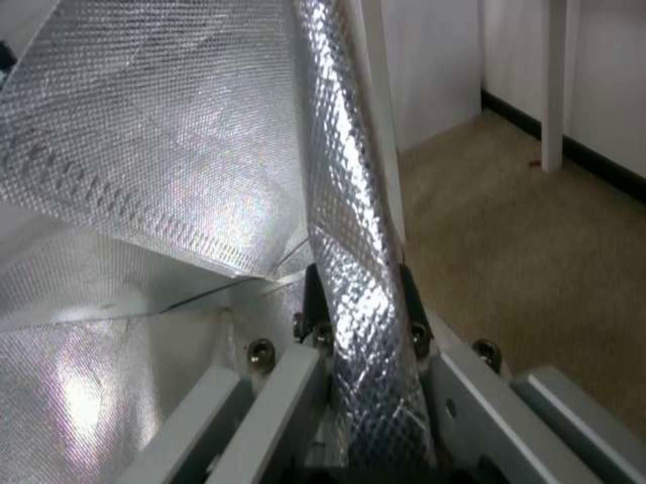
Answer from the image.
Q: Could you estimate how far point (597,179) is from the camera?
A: 37 in
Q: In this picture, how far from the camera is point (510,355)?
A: 28 in
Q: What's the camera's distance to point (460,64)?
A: 52 in
